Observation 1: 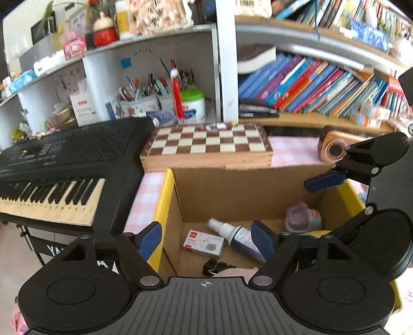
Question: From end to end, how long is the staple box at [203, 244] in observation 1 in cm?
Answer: 5.6

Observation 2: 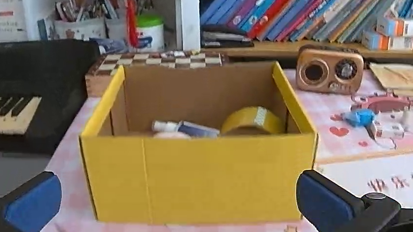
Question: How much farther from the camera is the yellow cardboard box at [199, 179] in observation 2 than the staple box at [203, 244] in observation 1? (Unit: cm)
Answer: 9.4

